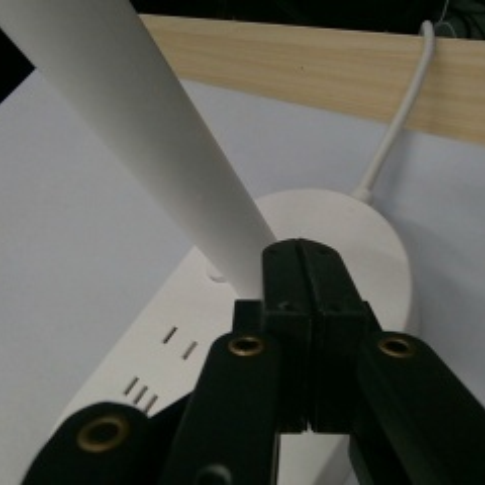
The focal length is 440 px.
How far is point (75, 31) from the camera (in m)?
0.076
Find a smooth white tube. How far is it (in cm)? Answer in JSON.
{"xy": [81, 37], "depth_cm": 7.7}
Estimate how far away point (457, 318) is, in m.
0.168
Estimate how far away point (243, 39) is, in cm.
37.4
